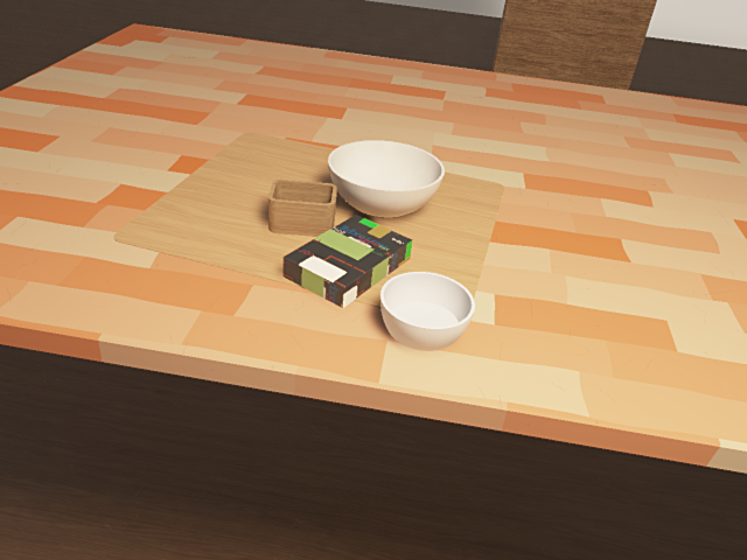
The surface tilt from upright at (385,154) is 18°.
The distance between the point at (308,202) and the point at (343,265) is 0.107m.
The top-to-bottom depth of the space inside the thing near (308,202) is 0.037m.
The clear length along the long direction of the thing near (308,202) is 0.065m.
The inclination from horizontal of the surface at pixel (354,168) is 58°.
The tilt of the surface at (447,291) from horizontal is 79°.
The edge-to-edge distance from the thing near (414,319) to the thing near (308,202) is 0.136m.
